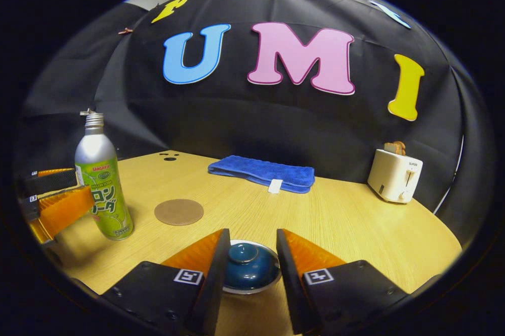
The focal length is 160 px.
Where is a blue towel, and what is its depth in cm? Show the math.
Location: (262, 171)
Endpoints: (207, 167), (313, 184)
Apparent size = √((313 − 207)² + (184 − 167)²) = 107 px
Real size ≈ 36.3 cm
Distance from the camera = focal length × real size / apparent size = 160 × 36.3 / 107 = 54.3 cm
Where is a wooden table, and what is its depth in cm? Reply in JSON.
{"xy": [343, 228], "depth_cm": 26.5}
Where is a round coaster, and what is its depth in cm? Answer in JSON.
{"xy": [179, 211], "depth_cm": 27.4}
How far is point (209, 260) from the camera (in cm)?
8.6
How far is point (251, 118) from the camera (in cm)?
58.4
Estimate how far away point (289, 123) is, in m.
0.555
